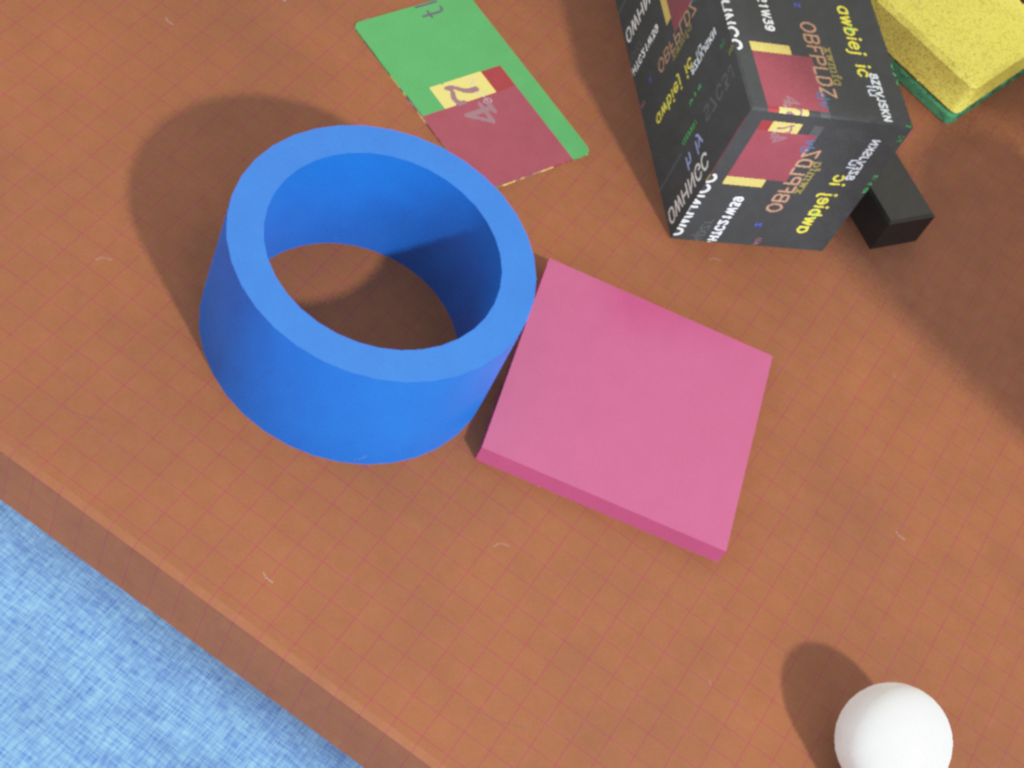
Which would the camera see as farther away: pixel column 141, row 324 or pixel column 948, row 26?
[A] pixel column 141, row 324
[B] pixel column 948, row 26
[B]
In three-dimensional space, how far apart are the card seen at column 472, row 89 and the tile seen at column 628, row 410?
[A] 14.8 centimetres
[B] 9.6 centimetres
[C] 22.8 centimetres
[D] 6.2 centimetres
[A]
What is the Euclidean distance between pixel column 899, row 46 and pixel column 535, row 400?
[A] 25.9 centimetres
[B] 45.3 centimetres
[A]
